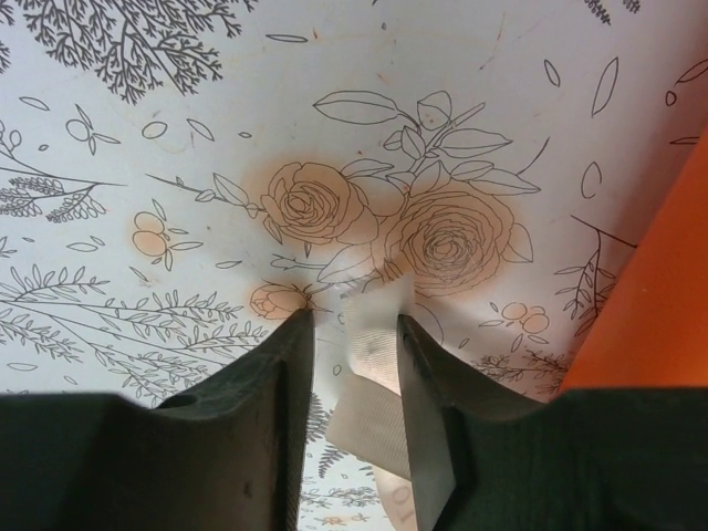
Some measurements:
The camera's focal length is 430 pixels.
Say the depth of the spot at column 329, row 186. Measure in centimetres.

Somewhere near 12.0 centimetres.

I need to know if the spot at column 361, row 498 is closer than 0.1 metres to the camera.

no

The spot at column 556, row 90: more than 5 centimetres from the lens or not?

yes

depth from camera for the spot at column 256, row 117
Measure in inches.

4.3 inches or so.

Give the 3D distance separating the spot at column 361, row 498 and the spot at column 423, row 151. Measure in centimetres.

19.8 centimetres

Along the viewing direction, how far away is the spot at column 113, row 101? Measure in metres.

0.107 metres.

